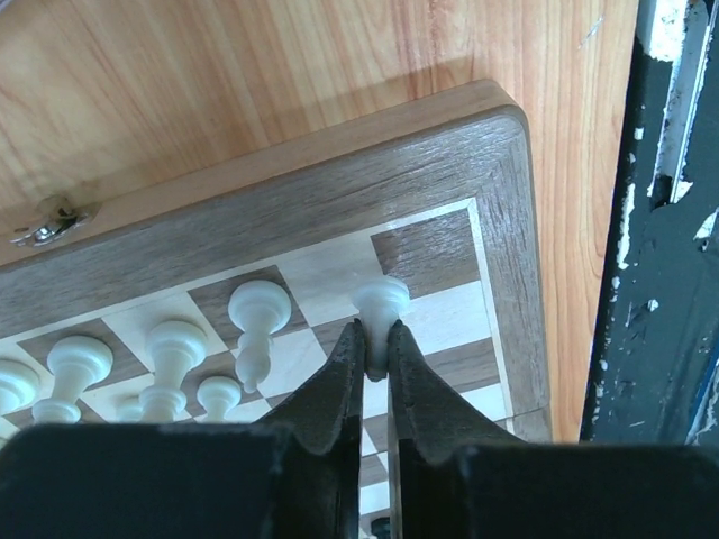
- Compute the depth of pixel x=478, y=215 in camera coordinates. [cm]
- Maybe 14.9 cm.
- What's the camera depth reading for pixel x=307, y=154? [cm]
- That's 14.3 cm.
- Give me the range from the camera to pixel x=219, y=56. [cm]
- 13.8 cm.
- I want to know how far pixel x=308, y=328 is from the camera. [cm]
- Maybe 17.2 cm.
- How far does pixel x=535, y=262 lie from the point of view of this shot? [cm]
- The depth is 16.3 cm.
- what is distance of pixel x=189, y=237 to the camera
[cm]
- Its depth is about 14.5 cm.
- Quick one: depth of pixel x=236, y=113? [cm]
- 14.8 cm, roughly.
